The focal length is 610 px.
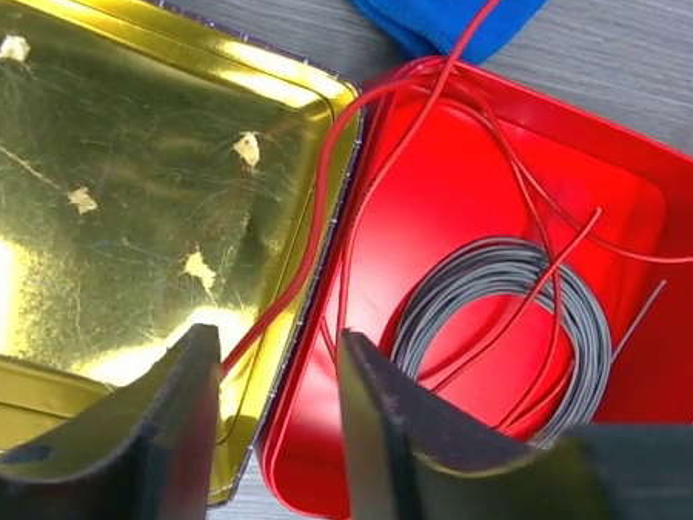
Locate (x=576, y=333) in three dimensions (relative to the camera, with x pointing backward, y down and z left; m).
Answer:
(-0.315, 0.037, -0.115)

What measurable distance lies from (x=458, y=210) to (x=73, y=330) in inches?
7.20

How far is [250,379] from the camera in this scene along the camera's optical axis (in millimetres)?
254

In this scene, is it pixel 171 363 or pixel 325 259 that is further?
pixel 325 259

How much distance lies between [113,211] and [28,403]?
0.088m

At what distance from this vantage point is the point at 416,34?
0.256 m

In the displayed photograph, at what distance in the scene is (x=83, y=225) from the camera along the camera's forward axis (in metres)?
0.243

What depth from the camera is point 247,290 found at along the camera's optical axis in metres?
0.266

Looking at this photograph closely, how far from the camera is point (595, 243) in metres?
0.318

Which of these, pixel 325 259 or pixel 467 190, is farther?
pixel 467 190

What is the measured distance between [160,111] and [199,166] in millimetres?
28

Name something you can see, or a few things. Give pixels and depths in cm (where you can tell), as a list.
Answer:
- red cable [318, 213]
- red tin [659, 203]: 32.3 cm

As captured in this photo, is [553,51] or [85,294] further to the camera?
[553,51]

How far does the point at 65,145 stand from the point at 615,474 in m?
0.248

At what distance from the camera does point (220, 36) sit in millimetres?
207

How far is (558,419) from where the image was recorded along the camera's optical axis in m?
0.319

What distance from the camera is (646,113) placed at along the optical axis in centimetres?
31.6

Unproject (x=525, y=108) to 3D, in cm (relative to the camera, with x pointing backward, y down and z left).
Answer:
(-25.9, -6.3, -7.4)
